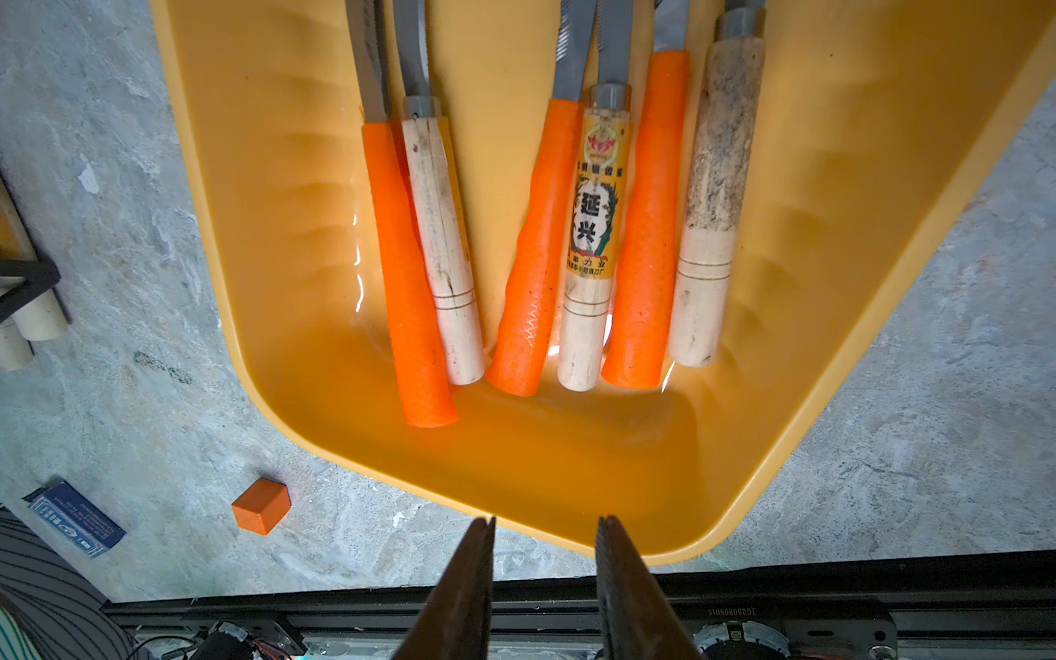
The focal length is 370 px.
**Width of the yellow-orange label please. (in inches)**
0.8

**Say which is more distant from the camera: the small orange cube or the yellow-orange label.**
small orange cube

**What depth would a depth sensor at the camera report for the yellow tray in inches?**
4.6

